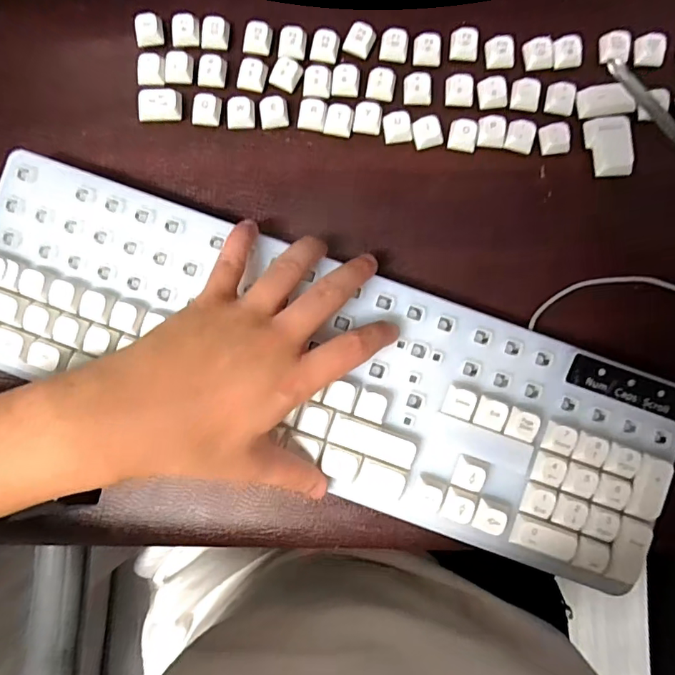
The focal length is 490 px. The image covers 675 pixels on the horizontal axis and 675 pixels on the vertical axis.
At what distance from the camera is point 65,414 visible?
20.0 cm

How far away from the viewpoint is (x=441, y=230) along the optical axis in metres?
0.320

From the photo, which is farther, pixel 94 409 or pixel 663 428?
pixel 663 428

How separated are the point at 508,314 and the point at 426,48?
180mm

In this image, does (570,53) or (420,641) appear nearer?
(420,641)

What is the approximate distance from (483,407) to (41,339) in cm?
25.9

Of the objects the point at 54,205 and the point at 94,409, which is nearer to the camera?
the point at 94,409

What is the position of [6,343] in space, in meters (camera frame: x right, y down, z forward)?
(-0.193, 0.004, 0.287)

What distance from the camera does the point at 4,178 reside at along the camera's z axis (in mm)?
297

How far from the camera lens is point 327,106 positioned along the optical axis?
314 mm

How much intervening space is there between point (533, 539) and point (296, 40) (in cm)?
33.8

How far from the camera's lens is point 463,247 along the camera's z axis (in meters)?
0.321

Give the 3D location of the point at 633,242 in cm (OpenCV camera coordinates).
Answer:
(18.6, -6.0, 30.9)

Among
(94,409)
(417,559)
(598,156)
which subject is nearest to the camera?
(94,409)

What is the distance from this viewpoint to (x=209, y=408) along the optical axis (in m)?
0.221

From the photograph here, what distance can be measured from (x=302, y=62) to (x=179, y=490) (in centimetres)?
28.2

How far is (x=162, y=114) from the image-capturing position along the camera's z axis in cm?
31.5

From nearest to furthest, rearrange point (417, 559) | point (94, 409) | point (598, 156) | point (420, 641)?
point (94, 409) → point (420, 641) → point (598, 156) → point (417, 559)

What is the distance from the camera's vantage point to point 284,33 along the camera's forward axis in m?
0.319

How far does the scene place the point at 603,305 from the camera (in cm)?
31.4

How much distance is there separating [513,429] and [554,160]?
0.177m

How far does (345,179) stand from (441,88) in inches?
3.44

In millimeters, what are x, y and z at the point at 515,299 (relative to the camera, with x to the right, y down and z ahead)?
(113, -24, 312)
